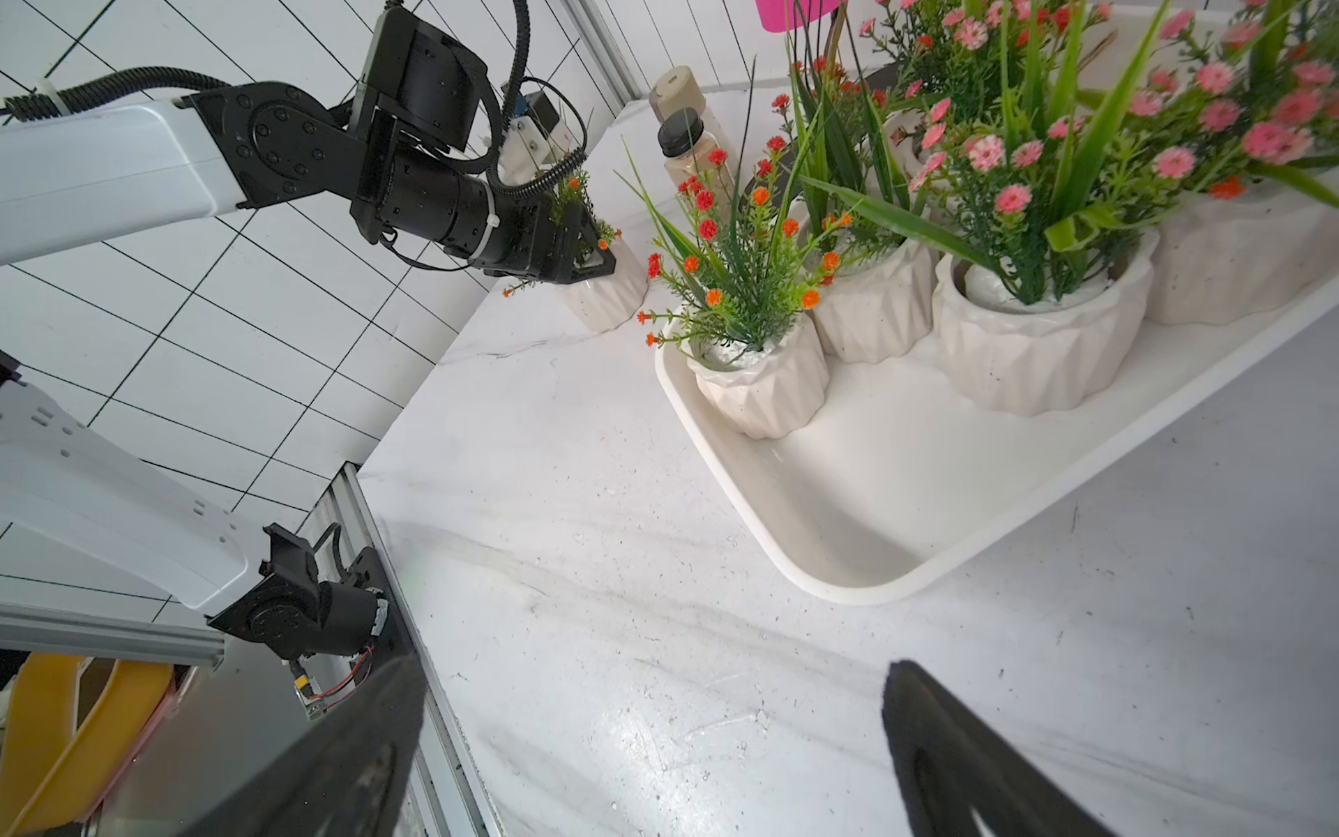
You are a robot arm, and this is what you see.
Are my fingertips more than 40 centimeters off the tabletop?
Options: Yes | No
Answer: No
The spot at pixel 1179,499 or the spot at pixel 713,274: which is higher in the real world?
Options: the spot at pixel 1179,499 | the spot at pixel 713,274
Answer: the spot at pixel 713,274
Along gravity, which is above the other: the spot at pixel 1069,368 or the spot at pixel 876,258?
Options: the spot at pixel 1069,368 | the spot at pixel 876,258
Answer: the spot at pixel 876,258
